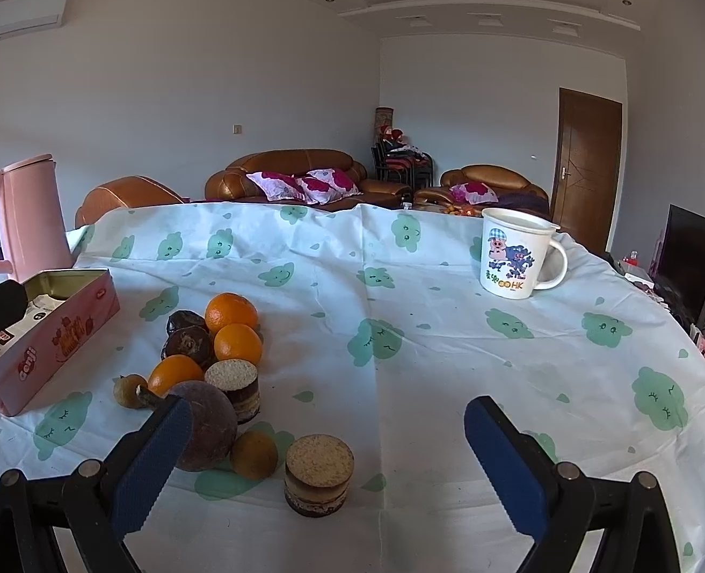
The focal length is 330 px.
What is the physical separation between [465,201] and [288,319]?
336.0 centimetres

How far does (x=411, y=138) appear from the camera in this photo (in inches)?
170.91

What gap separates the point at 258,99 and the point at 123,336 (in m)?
3.250

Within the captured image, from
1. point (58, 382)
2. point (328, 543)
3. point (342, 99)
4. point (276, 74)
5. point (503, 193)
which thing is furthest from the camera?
point (342, 99)

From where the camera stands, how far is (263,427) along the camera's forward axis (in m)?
0.188

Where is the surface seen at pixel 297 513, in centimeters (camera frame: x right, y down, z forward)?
(-2.6, 11.3, 13.5)

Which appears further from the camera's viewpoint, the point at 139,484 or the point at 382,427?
the point at 382,427

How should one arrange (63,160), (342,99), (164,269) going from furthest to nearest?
(342,99)
(63,160)
(164,269)

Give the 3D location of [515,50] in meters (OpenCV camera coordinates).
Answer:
(2.186, -3.082, 3.088)

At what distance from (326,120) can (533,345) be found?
13.054 ft

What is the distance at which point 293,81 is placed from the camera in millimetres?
3064

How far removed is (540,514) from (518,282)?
363 mm

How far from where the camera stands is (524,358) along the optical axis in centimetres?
26.5

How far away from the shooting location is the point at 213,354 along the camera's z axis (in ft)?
0.767

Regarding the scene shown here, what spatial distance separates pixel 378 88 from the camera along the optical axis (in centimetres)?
428.9

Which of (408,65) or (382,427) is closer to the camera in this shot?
(382,427)

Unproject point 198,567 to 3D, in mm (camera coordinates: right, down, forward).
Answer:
(-68, 128, 97)

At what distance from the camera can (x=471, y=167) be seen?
375.2cm

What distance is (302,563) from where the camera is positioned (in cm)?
10.9

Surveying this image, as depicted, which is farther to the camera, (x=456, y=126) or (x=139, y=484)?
(x=456, y=126)

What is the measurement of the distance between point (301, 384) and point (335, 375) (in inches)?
1.06

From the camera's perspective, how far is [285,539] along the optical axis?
0.120 m

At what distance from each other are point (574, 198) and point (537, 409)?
4.288 metres
